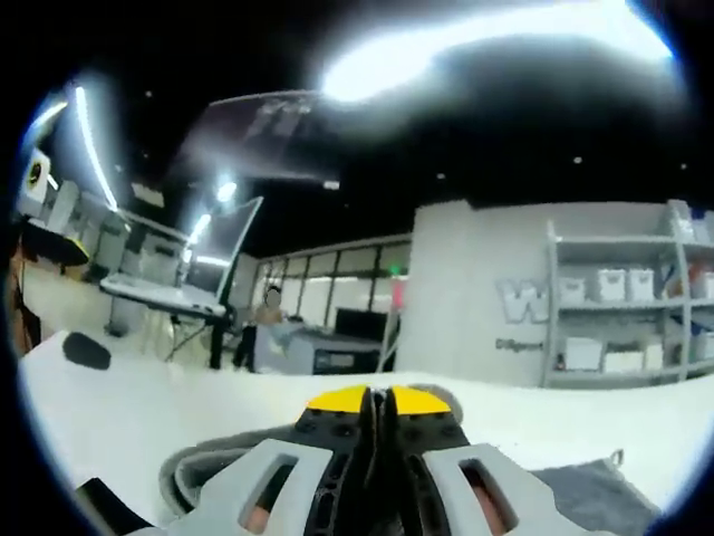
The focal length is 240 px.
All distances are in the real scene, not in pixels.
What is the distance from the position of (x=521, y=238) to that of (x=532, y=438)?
8.880 ft

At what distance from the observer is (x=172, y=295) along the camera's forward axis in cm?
31.5

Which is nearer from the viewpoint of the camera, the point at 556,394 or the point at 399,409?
the point at 399,409

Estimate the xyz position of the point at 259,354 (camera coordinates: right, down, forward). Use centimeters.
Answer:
(-131.2, 89.0, 241.4)

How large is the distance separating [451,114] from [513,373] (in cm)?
268.8

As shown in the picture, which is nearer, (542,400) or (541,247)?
(542,400)

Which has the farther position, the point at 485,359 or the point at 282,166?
the point at 485,359

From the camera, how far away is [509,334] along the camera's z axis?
7.209 ft

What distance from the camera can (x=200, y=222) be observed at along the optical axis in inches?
148.64

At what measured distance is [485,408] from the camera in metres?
0.441

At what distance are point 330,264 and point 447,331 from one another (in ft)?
9.974

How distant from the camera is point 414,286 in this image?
2889 millimetres

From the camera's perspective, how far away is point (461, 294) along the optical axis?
8.513 ft

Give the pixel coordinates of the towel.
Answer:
(586,491)

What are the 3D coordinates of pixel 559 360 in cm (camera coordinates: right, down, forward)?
(174.8, 77.4, 160.8)

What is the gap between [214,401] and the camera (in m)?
0.254

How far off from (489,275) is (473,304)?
0.386 m

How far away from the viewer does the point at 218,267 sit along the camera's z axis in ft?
1.351
